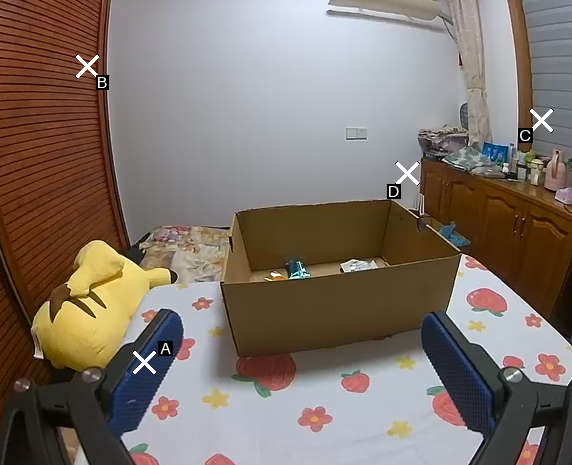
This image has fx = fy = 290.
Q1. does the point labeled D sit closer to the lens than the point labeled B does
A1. no

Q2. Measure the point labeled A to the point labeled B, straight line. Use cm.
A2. 127.0 centimetres

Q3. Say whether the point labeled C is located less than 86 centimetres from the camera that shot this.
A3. no

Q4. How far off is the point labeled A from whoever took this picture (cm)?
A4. 7.9 centimetres

